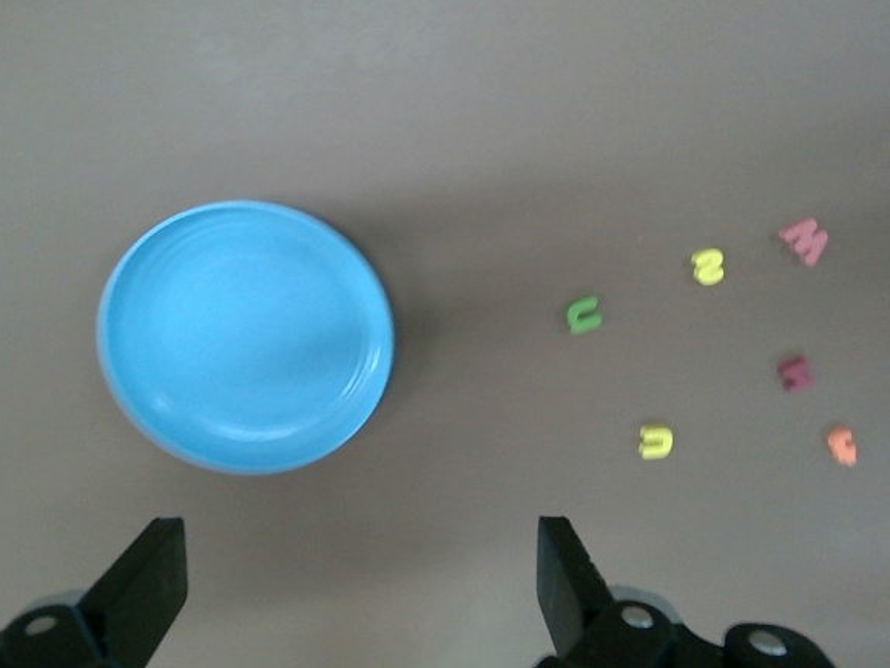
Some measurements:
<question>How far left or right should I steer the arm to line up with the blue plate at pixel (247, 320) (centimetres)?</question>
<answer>left 9.9 centimetres</answer>
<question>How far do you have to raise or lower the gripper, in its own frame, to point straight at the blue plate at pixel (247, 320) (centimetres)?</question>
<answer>up 2.8 centimetres</answer>
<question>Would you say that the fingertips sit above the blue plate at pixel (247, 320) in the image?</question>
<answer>no</answer>
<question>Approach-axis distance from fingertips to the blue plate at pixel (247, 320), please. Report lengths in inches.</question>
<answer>approx. 10.4 inches</answer>
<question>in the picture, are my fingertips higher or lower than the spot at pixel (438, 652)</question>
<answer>higher</answer>
